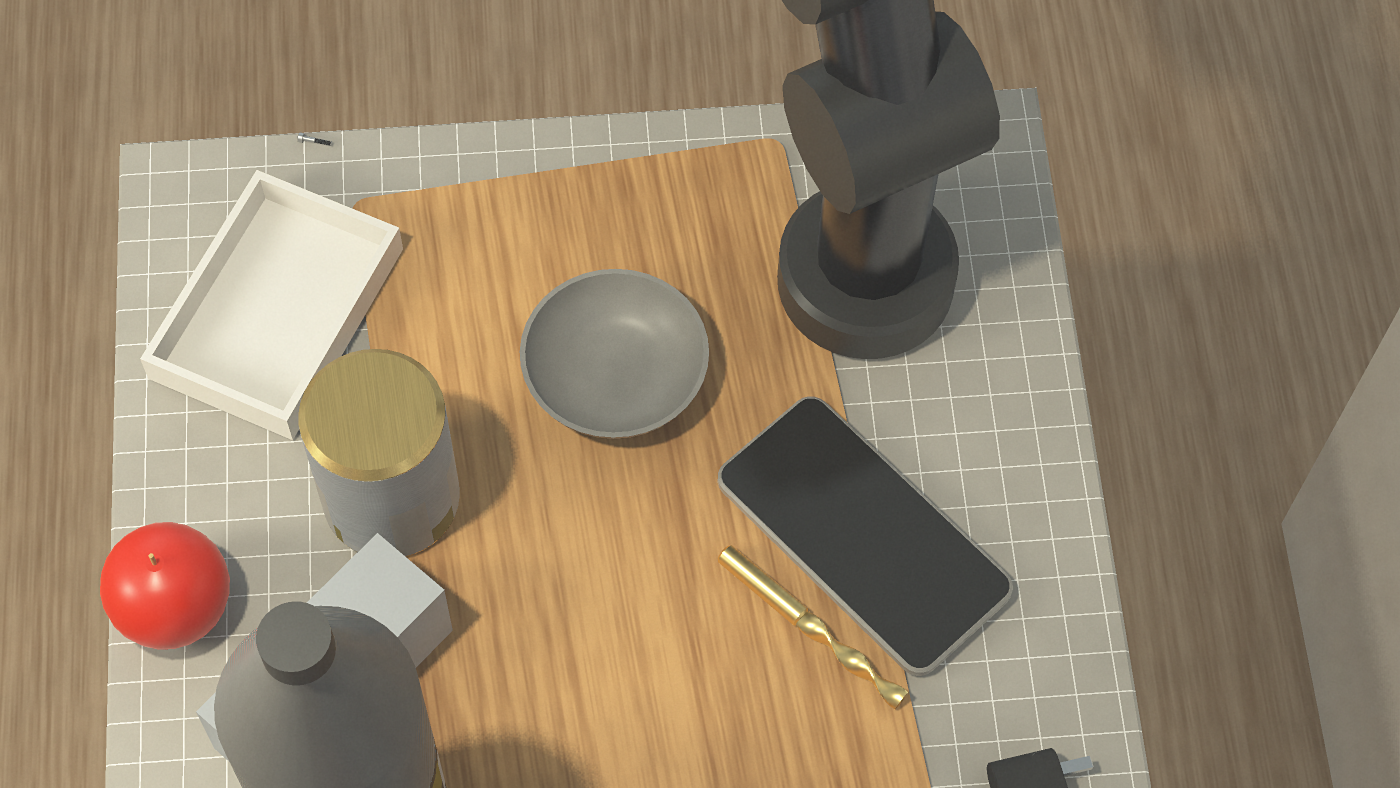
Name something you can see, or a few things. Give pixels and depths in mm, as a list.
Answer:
- can [380, 450]: 1277 mm

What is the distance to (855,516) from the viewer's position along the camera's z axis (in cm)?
137.5

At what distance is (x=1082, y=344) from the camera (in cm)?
226.1

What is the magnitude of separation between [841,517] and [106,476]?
1.006 m

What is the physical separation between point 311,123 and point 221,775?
1131 millimetres

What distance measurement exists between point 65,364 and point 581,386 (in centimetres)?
96.2

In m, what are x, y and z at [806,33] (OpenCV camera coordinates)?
(0.100, -0.339, 2.403)

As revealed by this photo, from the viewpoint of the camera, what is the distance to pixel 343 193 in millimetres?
1473

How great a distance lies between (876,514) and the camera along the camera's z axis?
4.514 feet

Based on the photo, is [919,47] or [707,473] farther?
[707,473]

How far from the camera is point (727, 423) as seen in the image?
1408 mm

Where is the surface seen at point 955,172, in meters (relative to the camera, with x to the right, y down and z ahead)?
(0.148, -0.129, 1.484)

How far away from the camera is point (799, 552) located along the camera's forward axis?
1.366 metres

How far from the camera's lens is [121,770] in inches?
51.93

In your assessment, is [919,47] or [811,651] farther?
[811,651]

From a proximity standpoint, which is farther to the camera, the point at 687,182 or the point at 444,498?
the point at 687,182

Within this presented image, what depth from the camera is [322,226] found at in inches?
57.33

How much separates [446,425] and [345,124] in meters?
1.103
